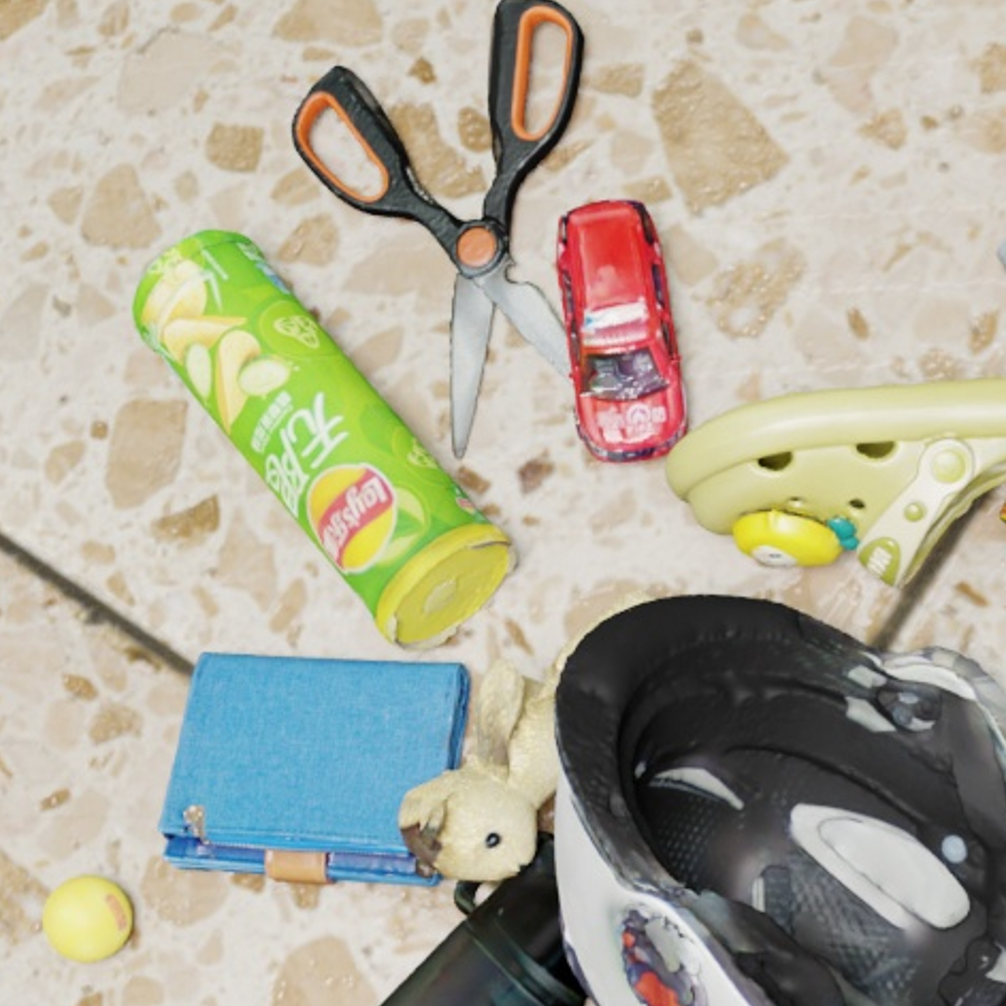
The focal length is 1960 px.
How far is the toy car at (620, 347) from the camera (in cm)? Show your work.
Edges: (602, 201), (637, 462)
True size parallel to the image plane ≈ 11.8 cm
Apparent size = √((637 - 602)² + (462 - 201)²) = 263 px
Distance = focal length × true size / apparent size = 1960 × 11.8 / 263 = 87.9 cm
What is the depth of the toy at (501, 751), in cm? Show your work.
Edges: (566, 644), (487, 892)
True size parallel to the image plane ≈ 11.1 cm
Apparent size = √((566 - 487)² + (892 - 644)²) = 260 px
Distance = focal length × true size / apparent size = 1960 × 11.1 / 260 = 83.7 cm
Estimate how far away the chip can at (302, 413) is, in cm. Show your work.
Edges: (161, 256), (471, 617)
True size parallel to the image plane ≈ 22.0 cm
Apparent size = √((471 - 161)² + (617 - 256)²) = 476 px
Distance = focal length × true size / apparent size = 1960 × 22.0 / 476 = 90.6 cm
